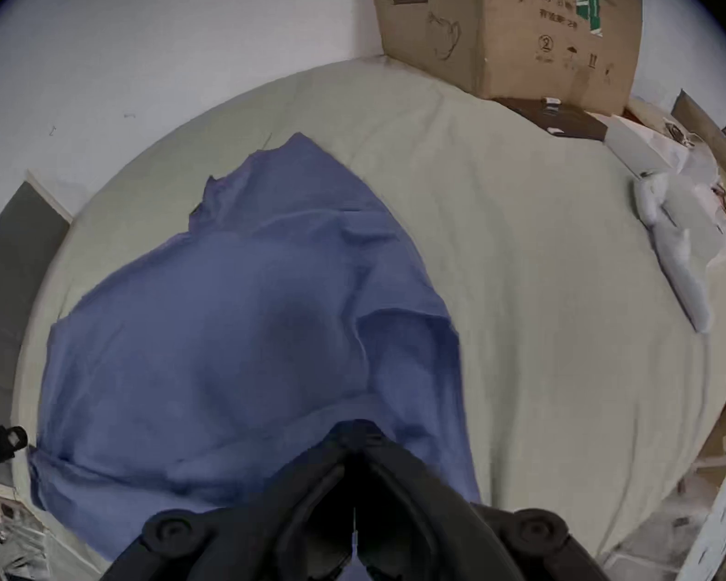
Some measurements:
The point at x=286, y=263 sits 9in from the camera.
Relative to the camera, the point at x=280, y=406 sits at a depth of 6in.
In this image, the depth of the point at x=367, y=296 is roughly 8in.
